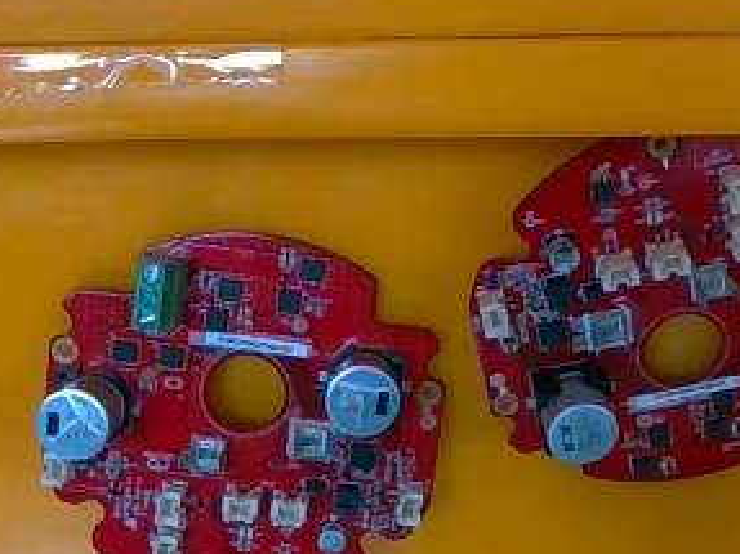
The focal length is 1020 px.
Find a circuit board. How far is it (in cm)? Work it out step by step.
Location: (176, 498)
Opposite edges: (49, 396), (435, 448)
Span in pixels = sqrt((435 - 49)^2 + (448 - 396)^2) = 389 px
Actual span ≈ 8.7 cm
Depth = focal length * actual span / span in pixels = 1020 * 8.7 / 389 = 22.8 cm
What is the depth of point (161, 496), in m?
0.235
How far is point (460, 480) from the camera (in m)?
0.249
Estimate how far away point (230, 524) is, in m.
0.237
